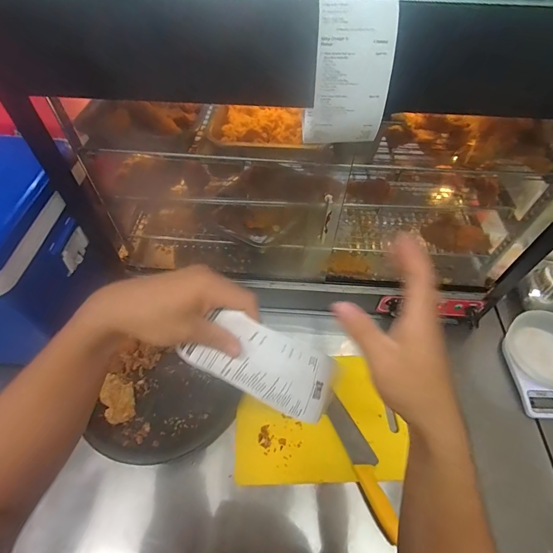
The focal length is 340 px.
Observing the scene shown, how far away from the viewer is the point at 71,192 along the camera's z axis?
596mm

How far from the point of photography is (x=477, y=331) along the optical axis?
85.4 centimetres

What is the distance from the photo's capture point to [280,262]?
2.620 ft

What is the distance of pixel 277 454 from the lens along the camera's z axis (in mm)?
659

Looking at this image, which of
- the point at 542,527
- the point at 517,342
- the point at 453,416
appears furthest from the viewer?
the point at 517,342

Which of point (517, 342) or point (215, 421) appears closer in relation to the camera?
point (215, 421)

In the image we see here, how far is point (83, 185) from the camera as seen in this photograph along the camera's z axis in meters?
0.63

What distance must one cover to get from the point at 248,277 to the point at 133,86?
0.42 m

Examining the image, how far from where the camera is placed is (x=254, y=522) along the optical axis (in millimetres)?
743

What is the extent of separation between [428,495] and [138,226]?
0.74 metres

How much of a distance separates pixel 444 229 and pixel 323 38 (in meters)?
0.58

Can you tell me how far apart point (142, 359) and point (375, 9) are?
0.72 meters

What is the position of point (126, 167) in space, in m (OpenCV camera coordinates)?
(-0.306, -0.223, 0.678)

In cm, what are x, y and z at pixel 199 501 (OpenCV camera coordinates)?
(-17.3, 50.2, 76.0)

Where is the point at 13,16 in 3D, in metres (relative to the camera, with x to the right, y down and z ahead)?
(-0.314, -0.310, 0.392)

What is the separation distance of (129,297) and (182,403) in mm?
479

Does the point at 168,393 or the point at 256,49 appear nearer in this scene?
the point at 256,49

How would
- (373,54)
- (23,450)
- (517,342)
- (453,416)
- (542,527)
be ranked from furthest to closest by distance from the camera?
(517,342) > (542,527) > (373,54) > (23,450) > (453,416)

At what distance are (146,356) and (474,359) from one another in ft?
2.58

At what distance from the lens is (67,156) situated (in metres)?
0.58

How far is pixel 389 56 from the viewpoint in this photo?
1.113 feet

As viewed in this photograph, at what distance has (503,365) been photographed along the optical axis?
79.0 cm

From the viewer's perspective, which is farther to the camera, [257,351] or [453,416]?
[257,351]
